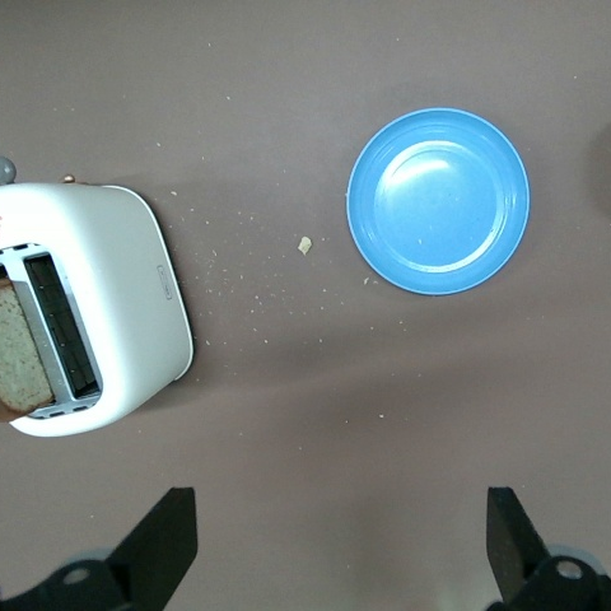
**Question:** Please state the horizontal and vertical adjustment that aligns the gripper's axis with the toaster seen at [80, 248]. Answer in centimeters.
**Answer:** Go 23.7 centimeters left and 9.2 centimeters up.

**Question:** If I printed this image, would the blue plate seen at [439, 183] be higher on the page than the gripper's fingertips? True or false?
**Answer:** True.

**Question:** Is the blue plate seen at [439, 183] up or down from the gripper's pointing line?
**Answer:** Move the gripper up.

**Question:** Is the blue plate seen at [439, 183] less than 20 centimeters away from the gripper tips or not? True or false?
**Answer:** False.

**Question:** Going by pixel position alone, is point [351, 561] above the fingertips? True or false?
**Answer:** False.

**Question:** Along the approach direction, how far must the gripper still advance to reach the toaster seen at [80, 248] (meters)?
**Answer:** Around 0.255 meters to go.

